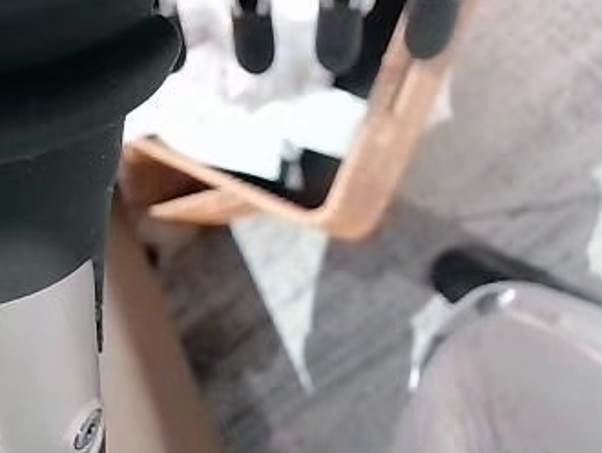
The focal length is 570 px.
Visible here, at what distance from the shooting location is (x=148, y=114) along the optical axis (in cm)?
43.4

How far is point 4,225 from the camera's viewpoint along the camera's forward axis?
2.73 inches

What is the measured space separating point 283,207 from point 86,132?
1.262 ft

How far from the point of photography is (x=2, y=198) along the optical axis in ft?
0.220

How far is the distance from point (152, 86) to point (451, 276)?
561 millimetres

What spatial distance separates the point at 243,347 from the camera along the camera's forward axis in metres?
0.674

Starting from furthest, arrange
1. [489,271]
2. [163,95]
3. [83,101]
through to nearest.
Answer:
[489,271] > [163,95] > [83,101]

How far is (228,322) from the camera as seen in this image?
684 mm

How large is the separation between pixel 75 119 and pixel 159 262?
0.678 m

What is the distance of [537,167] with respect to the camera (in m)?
0.585

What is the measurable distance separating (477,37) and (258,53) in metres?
0.486

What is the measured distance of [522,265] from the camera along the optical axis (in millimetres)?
574

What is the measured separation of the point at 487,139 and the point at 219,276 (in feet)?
1.107

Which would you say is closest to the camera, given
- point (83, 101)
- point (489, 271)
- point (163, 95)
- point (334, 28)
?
point (83, 101)

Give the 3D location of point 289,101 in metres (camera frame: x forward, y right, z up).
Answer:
(0.428, -0.009, 0.094)

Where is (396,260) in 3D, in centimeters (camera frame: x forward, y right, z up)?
(62.1, 10.1, -3.5)

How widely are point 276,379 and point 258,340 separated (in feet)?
0.155

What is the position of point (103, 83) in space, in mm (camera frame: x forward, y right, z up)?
(60, -21, 15)

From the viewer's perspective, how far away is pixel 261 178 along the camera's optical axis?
46.4 cm

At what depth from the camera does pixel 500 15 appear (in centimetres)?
60.4

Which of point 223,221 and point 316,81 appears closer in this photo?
point 316,81

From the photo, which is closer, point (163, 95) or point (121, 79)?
point (121, 79)
